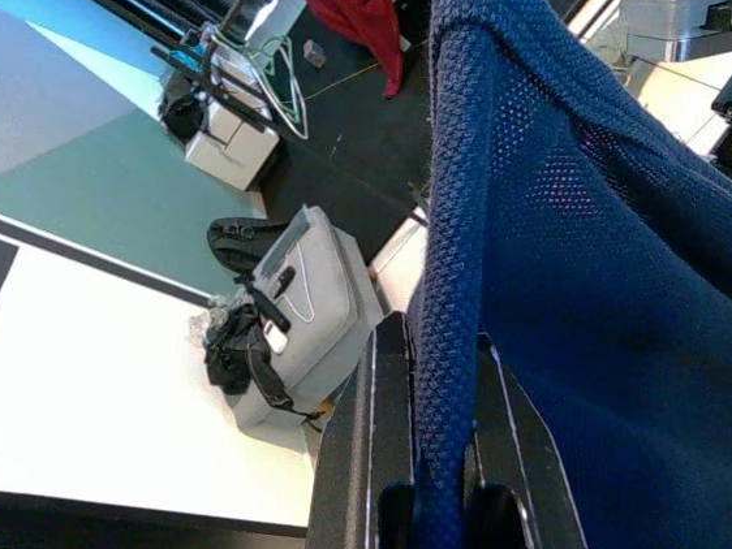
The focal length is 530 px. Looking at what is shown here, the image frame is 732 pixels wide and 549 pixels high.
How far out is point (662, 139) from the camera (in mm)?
104

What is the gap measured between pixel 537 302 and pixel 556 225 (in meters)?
0.016

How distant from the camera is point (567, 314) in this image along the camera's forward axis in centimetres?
10.7

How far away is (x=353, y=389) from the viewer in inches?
3.09

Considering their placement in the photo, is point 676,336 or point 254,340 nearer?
point 676,336

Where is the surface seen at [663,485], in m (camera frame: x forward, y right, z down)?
(0.114, 0.065, 0.046)

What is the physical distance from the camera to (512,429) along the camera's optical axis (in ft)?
0.229

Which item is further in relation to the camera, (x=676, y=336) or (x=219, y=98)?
(x=219, y=98)

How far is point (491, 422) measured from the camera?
7.1 cm

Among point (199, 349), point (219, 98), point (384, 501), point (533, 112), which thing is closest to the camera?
point (384, 501)

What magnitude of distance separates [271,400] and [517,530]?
131.6cm

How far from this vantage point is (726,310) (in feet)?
0.377

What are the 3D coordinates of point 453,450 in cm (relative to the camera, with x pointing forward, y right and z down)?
(6.9, 1.1, 2.3)

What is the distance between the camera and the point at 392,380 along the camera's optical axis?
78 millimetres

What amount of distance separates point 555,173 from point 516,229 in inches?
0.48

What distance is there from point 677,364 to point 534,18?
83mm

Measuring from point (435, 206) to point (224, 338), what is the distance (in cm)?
136.5

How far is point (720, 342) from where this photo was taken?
0.117 meters

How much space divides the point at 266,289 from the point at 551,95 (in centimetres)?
144.5

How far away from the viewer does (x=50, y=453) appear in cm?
106.9

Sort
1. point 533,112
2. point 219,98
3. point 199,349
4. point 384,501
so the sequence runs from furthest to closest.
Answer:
1. point 199,349
2. point 219,98
3. point 533,112
4. point 384,501

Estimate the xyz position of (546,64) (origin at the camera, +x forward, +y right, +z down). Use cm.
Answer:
(8.3, 2.9, -3.4)

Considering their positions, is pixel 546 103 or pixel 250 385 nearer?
pixel 546 103
